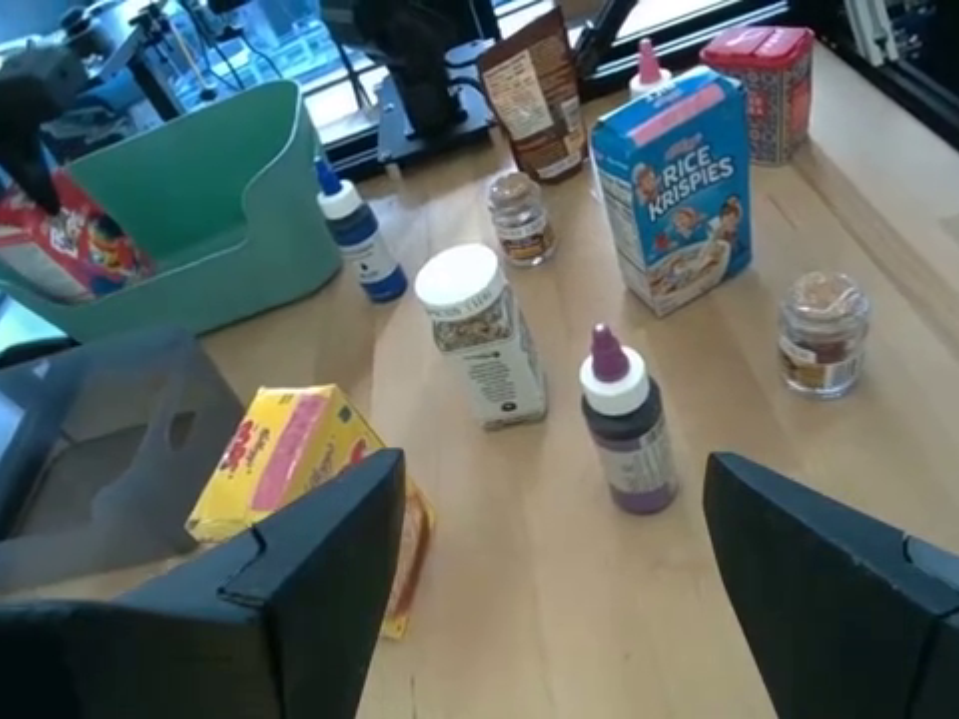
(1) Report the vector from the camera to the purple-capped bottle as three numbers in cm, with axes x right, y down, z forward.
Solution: (5.4, 1.8, 27.1)
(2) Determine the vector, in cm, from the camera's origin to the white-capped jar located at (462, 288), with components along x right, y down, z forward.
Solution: (-1.5, -3.9, 32.4)
